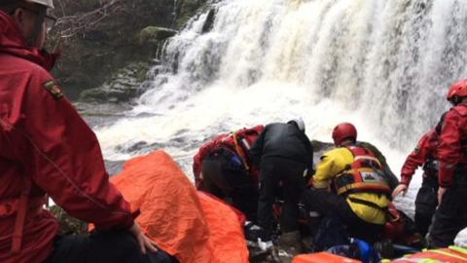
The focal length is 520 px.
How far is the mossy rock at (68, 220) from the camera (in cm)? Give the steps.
Edge pixels: (49, 208), (86, 231)
True size ≈ 36.6 cm
Size in the image = sqrt((86 - 49)^2 + (231 - 208)^2) = 44 px
Depth = focal length * true size / size in the image = 520 * 36.6 / 44 = 432.5 cm
